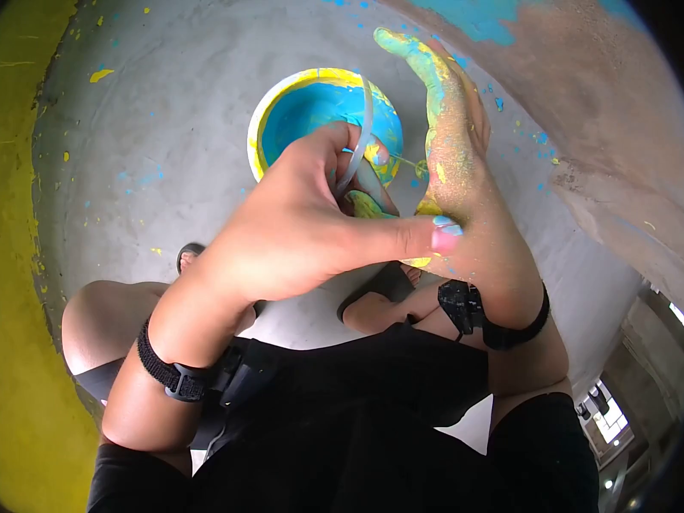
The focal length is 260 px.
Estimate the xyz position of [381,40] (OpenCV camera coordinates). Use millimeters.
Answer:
(25, -116, 106)

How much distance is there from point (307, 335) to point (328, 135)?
28.02 inches

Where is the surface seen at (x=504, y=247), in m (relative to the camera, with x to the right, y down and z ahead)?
(0.105, -0.006, 0.145)

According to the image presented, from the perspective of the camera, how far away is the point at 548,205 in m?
0.715

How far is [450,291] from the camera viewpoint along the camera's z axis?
0.772ft

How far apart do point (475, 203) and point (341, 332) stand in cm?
70.4

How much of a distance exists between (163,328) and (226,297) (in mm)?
54

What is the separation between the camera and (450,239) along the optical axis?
125 mm

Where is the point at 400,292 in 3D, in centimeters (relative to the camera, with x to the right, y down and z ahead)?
(15.7, 9.5, 68.6)

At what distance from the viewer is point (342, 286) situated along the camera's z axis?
2.326 ft

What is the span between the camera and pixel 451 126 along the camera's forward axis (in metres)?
0.120

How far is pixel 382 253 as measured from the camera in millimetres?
123

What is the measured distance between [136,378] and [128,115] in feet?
2.012

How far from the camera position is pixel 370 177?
17.6 centimetres

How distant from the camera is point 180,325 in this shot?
0.128 meters

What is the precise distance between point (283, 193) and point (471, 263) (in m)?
0.118

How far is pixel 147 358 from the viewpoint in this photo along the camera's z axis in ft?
0.435
